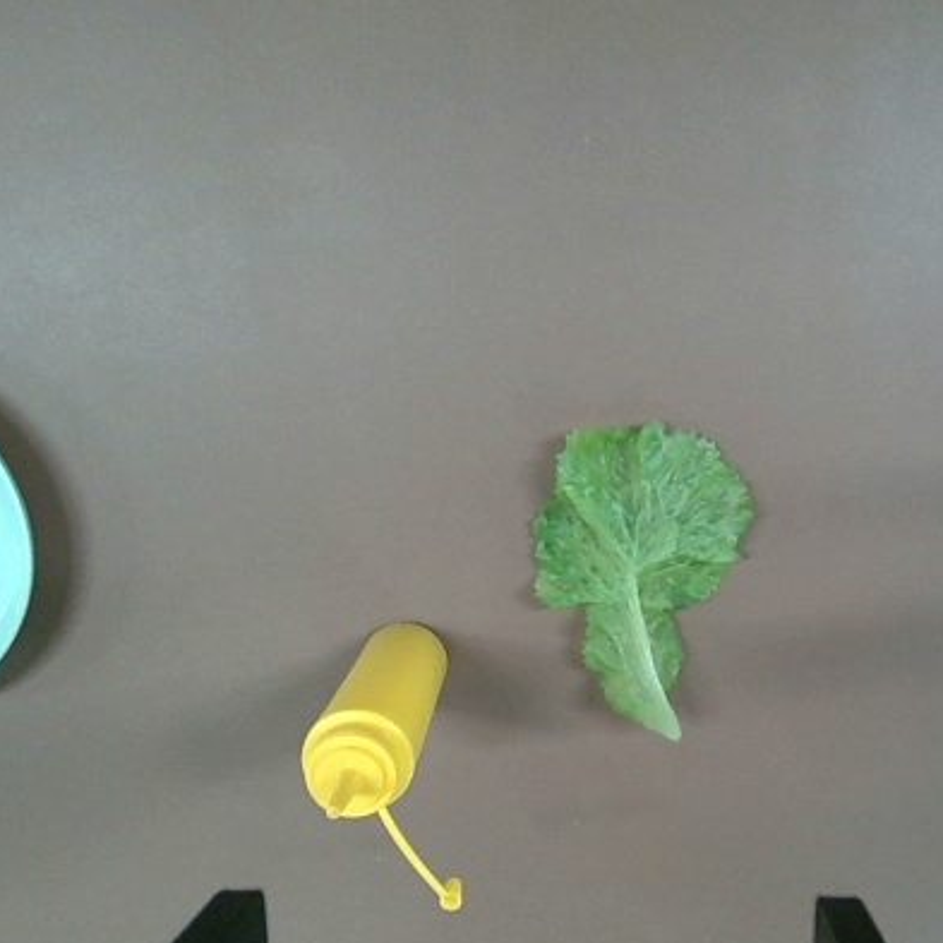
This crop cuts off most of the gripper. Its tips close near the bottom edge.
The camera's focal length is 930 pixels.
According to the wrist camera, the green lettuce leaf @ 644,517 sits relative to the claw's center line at 54 millimetres up.
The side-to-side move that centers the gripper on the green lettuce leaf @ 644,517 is 32 millimetres to the right.
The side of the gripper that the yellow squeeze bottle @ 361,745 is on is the left.
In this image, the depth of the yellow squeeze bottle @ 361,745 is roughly 383 millimetres.
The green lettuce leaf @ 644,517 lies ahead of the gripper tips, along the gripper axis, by 341 millimetres.
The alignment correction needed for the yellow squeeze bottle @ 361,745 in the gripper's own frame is 90 millimetres to the left and 34 millimetres down.
